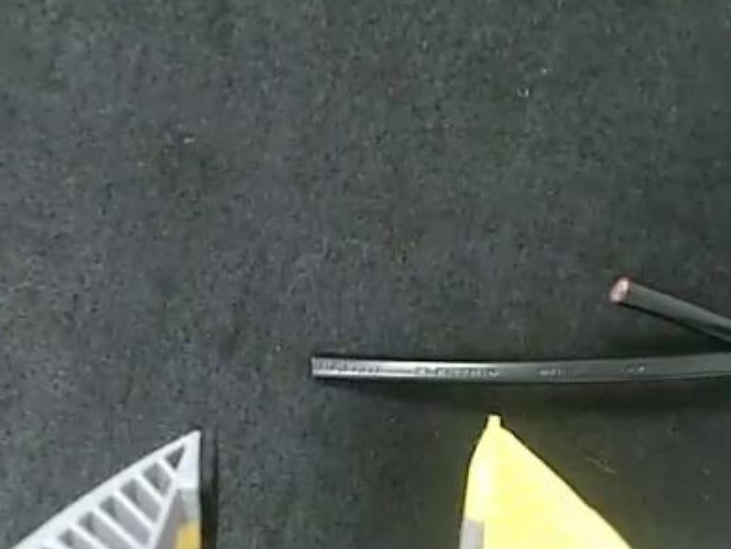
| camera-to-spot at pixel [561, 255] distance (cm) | 19 |
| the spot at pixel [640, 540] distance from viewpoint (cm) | 18 |
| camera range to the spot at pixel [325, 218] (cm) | 18 |
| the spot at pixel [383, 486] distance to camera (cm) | 18 |
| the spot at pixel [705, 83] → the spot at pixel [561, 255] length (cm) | 5 |
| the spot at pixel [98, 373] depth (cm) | 17 |
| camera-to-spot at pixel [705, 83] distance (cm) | 20 |
